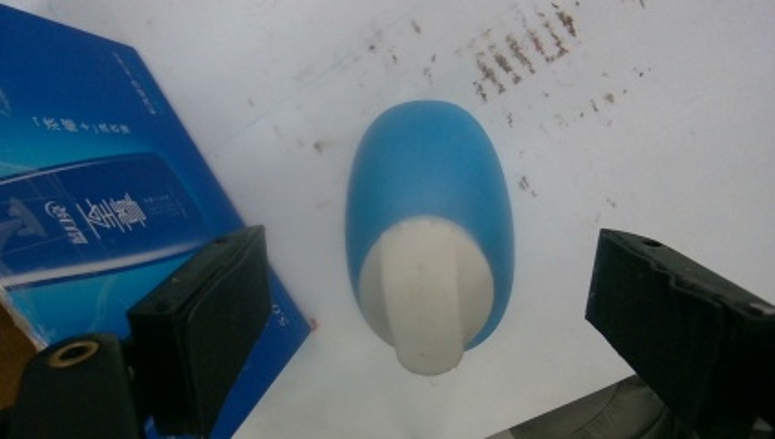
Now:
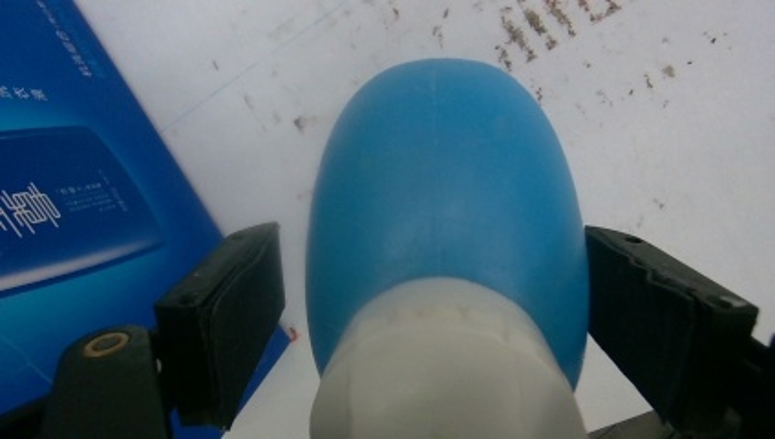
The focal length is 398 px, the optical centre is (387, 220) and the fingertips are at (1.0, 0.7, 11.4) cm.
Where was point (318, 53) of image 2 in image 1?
[334, 91]
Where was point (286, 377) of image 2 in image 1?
[307, 365]
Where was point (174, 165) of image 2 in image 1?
[216, 182]
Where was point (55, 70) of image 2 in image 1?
[133, 110]
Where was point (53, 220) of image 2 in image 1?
[142, 221]
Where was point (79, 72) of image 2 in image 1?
[148, 111]
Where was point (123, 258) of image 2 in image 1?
[187, 252]
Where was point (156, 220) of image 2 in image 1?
[206, 224]
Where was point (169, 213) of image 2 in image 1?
[215, 219]
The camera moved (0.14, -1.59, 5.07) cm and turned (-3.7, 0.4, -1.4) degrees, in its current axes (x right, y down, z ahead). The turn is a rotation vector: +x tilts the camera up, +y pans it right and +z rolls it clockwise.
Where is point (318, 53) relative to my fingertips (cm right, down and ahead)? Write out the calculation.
Match in image 1: (334, 91)
Lens distortion: small
With the camera's turn undone = (334, 91) rotated by (3.7, -0.4, 1.4) degrees = (333, 60)
Disparity in x = 333 − 318 = 15 px
Pixels from centre = 333 − 387 = -54 px
Depth = (focal length × move right − pixels from centre × move ahead) / disparity = (398 × 0.14 − (-54) × 5.07) / 15 = (55.72 − (-273.78)) / 15 = 329.5 / 15 = 22.0 cm
Right of the camera = (x − centre x) × depth / focal length = (318 − 387) × 22.0 / 398 = -3.8 cm
Down from the camera = (y − centre y) × depth / focal length = (53 − 220) × 22.0 / 398 = -9.2 cm
Offset = (right, down, depth) − fingertips = (-3.8, -9.2, 22.0) − (1.0, 0.7, 11.4) = (-4.8, -9.9, 10.6) cm
Would closing now pinch that exact spot? no
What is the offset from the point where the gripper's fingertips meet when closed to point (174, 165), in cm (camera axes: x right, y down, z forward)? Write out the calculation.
Match in image 1: (216, 182)
Lens distortion: small
With the camera's turn undone = (216, 182) rotated by (3.7, -0.4, 1.4) degrees = (213, 151)
Disparity in x = 213 − 174 = 39 px
Pixels from centre = 213 − 387 = -174 px
Depth = (focal length × move right − pixels from centre × move ahead) / disparity = (398 × 0.14 − (-174) × 5.07) / 39 = (55.72 − (-882.18)) / 39 = 937.9 / 39 = 24.0 cm
Right of the camera = (x − centre x) × depth / focal length = (174 − 387) × 24.0 / 398 = -12.8 cm
Down from the camera = (y − centre y) × depth / focal length = (165 − 220) × 24.0 / 398 = -3.3 cm
Offset = (right, down, depth) − fingertips = (-12.8, -3.3, 24.0) − (1.0, 0.7, 11.4) = (-13.8, -4.0, 12.6) cm
Would closing now pinch that exact spot? no
